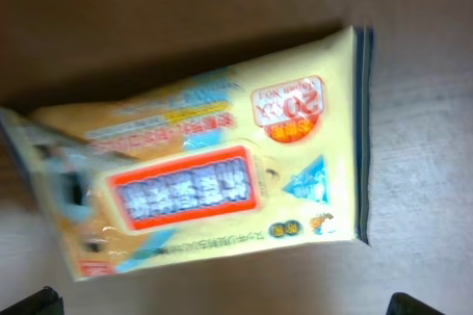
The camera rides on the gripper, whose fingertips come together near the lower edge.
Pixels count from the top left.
Input: Is the packet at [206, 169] further left than the gripper is?
Output: Yes.
Input: How much more forward travel do the fingers need to be level with the packet (cm)?
Output: Around 11.0 cm.
